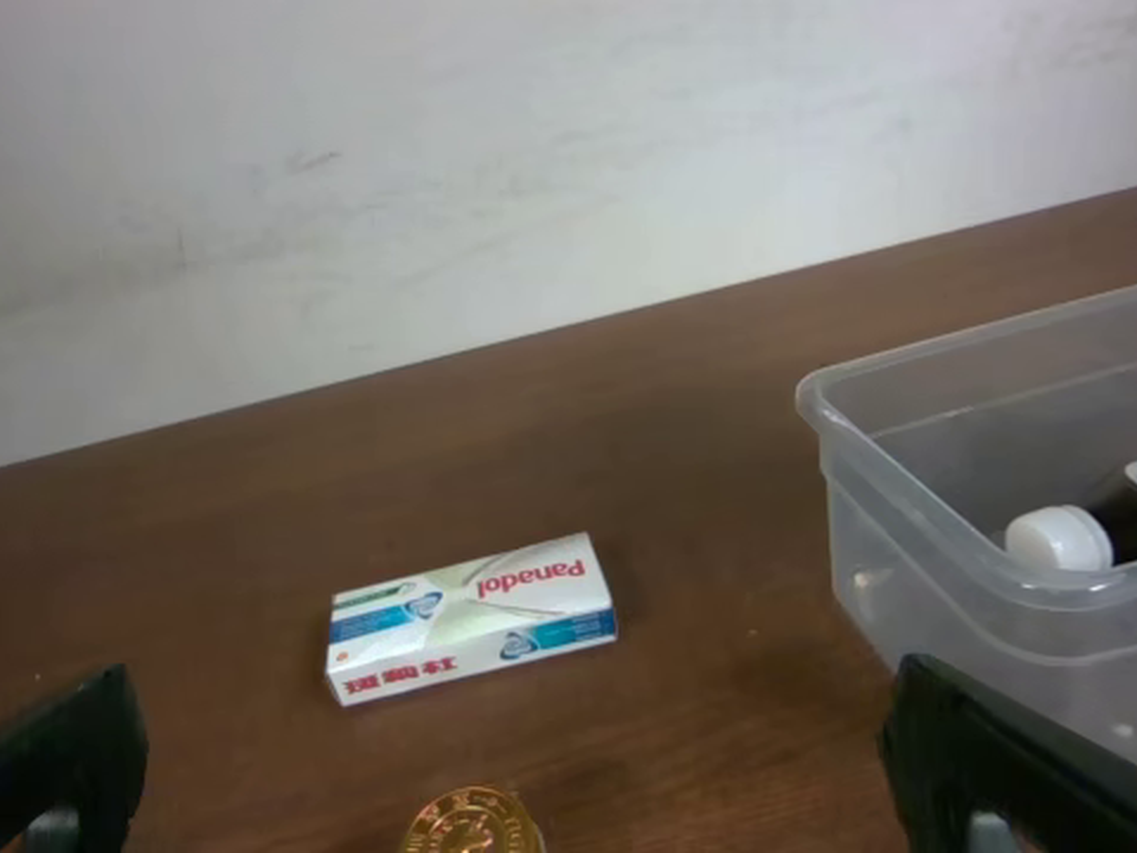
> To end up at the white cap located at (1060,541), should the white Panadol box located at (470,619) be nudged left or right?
Right.
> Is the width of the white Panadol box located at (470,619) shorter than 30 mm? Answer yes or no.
No.
